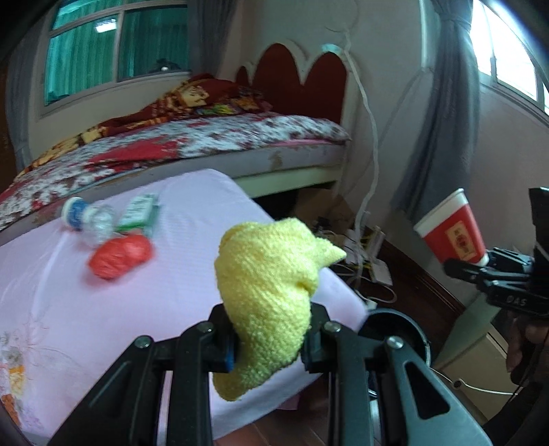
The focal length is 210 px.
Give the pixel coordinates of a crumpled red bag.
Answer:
(120,256)

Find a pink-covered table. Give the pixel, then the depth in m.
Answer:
[102, 325], 0.183 m

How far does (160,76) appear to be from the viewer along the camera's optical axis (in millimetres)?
1329

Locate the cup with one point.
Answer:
[452, 233]

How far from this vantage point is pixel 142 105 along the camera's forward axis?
4.485 feet

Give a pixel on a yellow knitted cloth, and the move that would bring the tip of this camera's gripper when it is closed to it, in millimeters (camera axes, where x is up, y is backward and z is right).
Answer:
(270, 281), offset (18, 55, 1)

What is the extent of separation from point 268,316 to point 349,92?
1103 mm

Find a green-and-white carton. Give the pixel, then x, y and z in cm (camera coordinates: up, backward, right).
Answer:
[140, 209], at (4.4, -32.6, -22.9)

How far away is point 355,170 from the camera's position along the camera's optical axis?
1001mm

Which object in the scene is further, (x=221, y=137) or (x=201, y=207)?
(x=221, y=137)

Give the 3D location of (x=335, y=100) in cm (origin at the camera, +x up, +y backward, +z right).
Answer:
(69.0, -88.6, 34.4)

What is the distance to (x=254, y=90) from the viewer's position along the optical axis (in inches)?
51.58

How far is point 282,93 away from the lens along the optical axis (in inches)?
46.62

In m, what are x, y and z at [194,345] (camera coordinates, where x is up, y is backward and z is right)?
(-0.041, -0.065, -0.027)

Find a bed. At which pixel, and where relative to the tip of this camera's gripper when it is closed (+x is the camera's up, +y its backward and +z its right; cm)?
[205,140], offset (33.3, -47.7, -20.1)

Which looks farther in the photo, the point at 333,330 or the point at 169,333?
the point at 169,333

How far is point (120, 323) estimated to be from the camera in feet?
0.63

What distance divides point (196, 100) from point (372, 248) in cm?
137.5

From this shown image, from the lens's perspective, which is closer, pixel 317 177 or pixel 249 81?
pixel 317 177

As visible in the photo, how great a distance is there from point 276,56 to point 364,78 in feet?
2.43

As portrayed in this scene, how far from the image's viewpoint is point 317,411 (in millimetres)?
426

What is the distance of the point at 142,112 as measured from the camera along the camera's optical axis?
1.17 m

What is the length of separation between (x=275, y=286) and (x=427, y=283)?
104.9 centimetres
